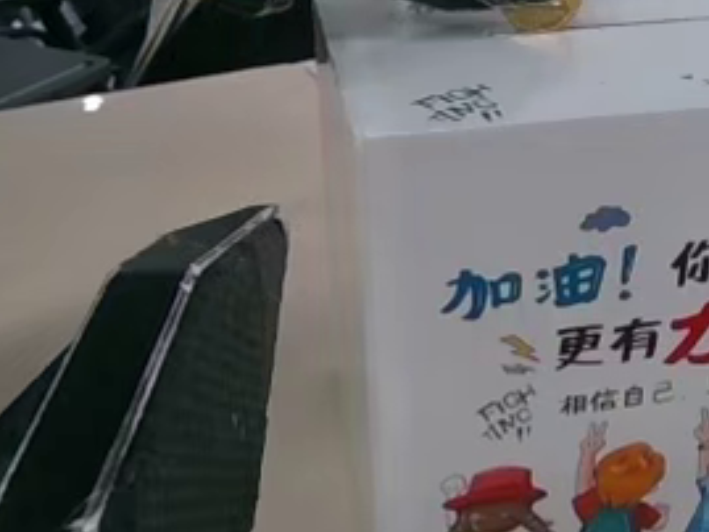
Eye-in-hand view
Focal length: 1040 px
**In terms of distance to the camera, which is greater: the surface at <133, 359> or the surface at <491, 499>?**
surface at <491, 499>

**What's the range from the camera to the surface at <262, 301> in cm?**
9.9

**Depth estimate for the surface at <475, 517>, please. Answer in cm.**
26.3

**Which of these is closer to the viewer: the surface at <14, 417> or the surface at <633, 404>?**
surface at <14, 417>

